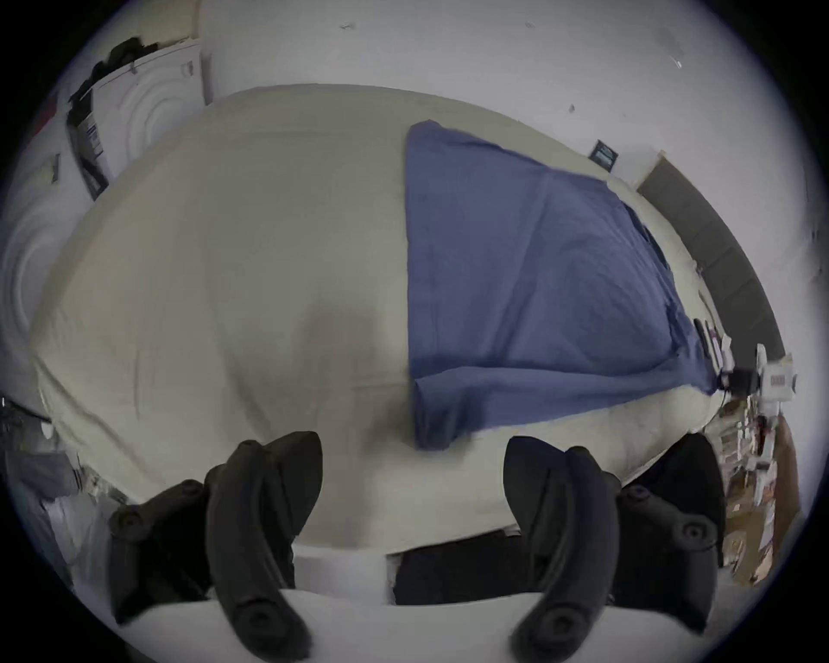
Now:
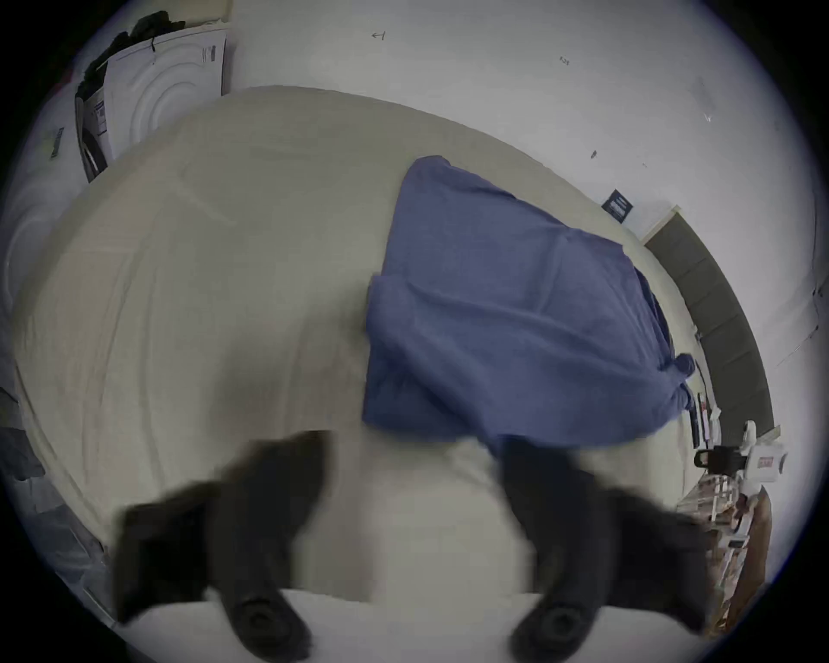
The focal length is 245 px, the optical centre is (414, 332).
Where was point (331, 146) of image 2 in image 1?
[335, 123]
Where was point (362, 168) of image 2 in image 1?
[366, 135]
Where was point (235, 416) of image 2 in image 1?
[302, 293]
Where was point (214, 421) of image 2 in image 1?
[284, 300]
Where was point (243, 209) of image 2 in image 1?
[278, 170]
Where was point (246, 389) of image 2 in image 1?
[311, 274]
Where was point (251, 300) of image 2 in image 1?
[305, 221]
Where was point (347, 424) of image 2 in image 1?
[394, 288]
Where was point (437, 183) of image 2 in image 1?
[430, 140]
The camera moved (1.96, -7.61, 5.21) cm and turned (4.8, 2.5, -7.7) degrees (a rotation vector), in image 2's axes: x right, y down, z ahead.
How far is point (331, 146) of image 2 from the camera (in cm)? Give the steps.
In image 1: (335, 123)
Lens distortion: too large to triangulate
Depth ≈ 28.0 cm
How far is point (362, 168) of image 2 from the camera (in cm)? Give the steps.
In image 1: (366, 135)
Lens distortion: too large to triangulate
Depth ≈ 26.4 cm
